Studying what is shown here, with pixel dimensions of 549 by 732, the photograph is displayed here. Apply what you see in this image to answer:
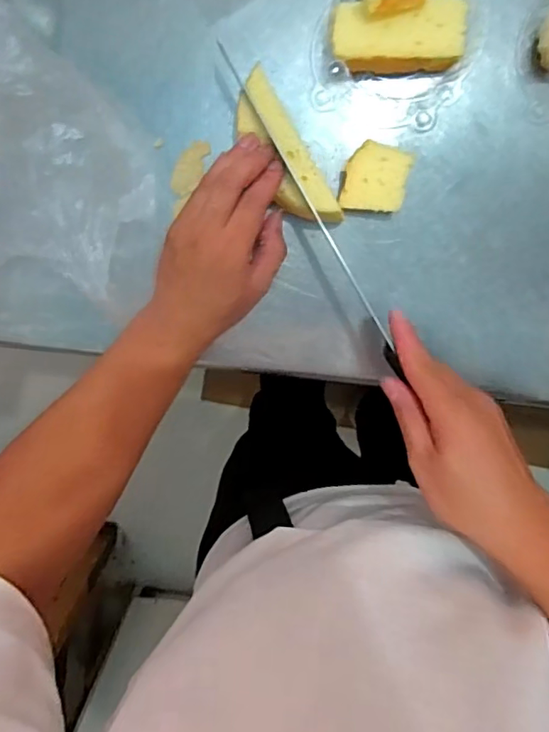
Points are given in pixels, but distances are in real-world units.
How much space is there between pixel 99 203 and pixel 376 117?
8.56 inches

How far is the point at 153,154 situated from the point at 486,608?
0.373 m

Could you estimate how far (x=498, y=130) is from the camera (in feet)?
1.301

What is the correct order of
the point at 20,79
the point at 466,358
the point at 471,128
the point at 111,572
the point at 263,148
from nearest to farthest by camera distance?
the point at 20,79 < the point at 263,148 < the point at 471,128 < the point at 466,358 < the point at 111,572

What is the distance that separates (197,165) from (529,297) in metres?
0.280

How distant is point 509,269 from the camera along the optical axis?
41.5cm

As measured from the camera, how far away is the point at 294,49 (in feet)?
1.257

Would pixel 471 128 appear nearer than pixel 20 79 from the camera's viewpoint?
No

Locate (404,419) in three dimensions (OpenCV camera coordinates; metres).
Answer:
(0.084, 0.032, 0.361)

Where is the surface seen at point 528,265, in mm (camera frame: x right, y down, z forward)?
(197, -80, 415)

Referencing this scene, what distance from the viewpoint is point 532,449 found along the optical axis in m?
1.337

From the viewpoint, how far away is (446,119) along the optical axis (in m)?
0.393

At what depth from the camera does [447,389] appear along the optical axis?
0.340 metres

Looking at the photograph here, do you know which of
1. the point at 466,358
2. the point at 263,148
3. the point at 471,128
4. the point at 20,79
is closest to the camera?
the point at 20,79

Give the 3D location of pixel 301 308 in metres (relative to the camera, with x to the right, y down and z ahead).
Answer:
(0.022, -0.050, 0.440)

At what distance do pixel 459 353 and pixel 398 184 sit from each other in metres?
0.146

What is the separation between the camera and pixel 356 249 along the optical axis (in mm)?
419

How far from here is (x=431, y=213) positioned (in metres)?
0.408

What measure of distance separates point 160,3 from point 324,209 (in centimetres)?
20.9

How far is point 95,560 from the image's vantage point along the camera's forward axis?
46.88 inches

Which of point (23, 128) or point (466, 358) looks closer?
point (23, 128)

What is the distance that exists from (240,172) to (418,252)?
16.0 centimetres
